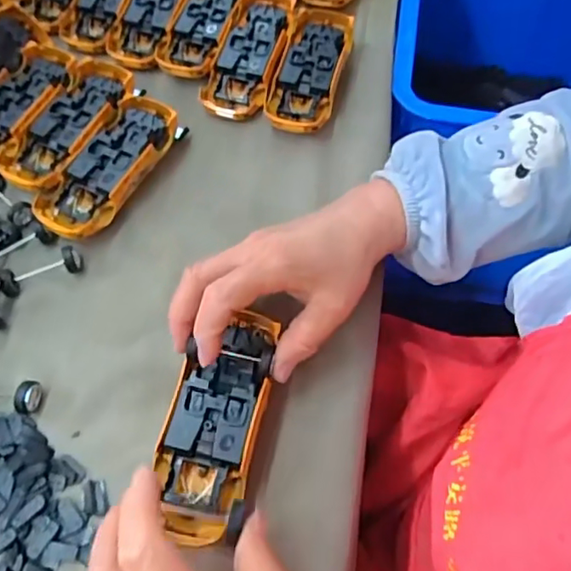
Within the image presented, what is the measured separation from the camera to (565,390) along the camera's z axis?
0.900 feet

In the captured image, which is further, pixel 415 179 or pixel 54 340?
pixel 54 340

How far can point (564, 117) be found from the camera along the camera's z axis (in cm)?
37.1

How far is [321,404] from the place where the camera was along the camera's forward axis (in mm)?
383

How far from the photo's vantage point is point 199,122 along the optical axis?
18.96 inches

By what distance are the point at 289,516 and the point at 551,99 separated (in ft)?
1.054

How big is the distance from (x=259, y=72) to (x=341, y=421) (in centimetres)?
29.4

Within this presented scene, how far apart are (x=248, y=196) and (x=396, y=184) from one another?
13.9 cm

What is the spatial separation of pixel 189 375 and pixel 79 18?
387mm

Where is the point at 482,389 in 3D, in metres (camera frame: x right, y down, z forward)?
(0.146, 0.074, 0.440)

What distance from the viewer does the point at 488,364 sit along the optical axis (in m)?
0.456

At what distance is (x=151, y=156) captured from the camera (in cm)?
44.2

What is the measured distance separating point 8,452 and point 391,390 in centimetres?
26.1

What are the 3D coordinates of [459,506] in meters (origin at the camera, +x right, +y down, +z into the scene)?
(0.095, 0.119, 0.336)

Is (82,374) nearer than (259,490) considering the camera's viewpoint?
No

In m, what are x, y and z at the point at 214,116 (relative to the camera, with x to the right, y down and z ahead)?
(-0.061, -0.146, 0.483)

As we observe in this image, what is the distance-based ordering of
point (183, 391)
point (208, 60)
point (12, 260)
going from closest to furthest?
1. point (183, 391)
2. point (12, 260)
3. point (208, 60)

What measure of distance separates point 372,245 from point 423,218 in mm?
40

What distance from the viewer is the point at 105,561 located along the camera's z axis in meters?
0.261

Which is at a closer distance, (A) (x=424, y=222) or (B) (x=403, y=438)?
(A) (x=424, y=222)

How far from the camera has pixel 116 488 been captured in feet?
1.172

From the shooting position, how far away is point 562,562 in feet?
0.759

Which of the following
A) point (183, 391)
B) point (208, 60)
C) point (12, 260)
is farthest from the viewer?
point (208, 60)
